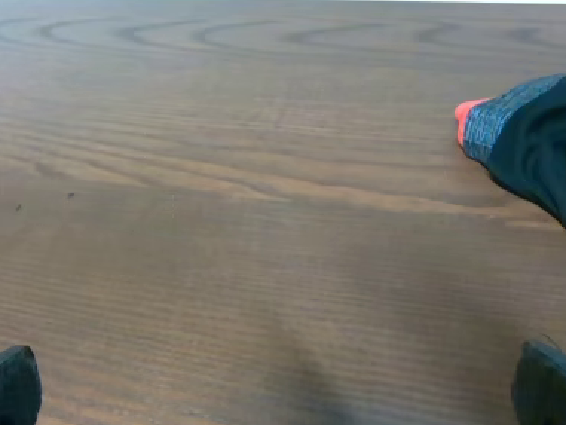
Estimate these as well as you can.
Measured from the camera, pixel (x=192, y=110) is 41.6 centimeters away.
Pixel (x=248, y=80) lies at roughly 44.5 centimeters from the camera.
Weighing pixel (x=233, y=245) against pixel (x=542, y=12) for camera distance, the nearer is pixel (x=233, y=245).
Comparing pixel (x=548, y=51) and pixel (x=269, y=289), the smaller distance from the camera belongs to pixel (x=269, y=289).
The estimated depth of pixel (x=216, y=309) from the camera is 27.0 centimeters.
